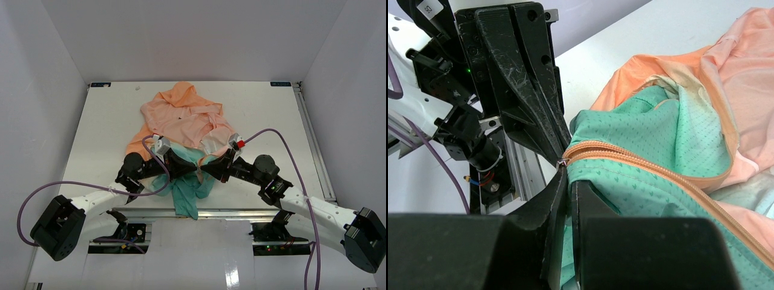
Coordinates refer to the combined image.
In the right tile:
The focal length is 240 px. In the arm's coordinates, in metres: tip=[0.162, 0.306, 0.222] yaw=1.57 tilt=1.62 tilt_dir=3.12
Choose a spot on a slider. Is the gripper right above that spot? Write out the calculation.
Slider: pixel (563, 161)
Spot straight below the gripper: (571, 174)
Gap right in the image: about -0.002 m
Gap up in the image: about 0.004 m
Image right, in the arm's axes = (cos(yaw), sin(yaw)) = (cos(1.57), sin(1.57)) = (0.001, 1.000)
Image up, in the arm's axes = (-sin(yaw), cos(yaw)) = (-1.000, 0.001)
Move = gap right * image right + gap up * image up = -0.002 * (0.001, 1.000) + 0.004 * (-1.000, 0.001) = (-0.004, -0.002) m
New position = tip + move = (0.162, 0.306) + (-0.004, -0.002) = (0.158, 0.304) m
Distance to move = sqrt((-0.004)^2 + (-0.002)^2) = 0.004 m
Lined up (within 0.02 m)? 0.004 < 0.02, so yes
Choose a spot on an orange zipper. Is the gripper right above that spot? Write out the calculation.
Orange zipper: pixel (641, 166)
Spot straight below the gripper: (571, 174)
Gap right in the image: about 0.043 m
Gap up in the image: about -0.004 m
Image right, in the arm's axes = (cos(yaw), sin(yaw)) = (cos(1.57), sin(1.57)) = (0.001, 1.000)
Image up, in the arm's axes = (-sin(yaw), cos(yaw)) = (-1.000, 0.001)
Move = gap right * image right + gap up * image up = 0.043 * (0.001, 1.000) + (-0.004) * (-1.000, 0.001) = (0.004, 0.043) m
New position = tip + move = (0.162, 0.306) + (0.004, 0.043) = (0.166, 0.349) m
Distance to move = sqrt(0.004^2 + 0.043^2) = 0.043 m
Lined up (within 0.02 m)? 0.043 >= 0.02, so no
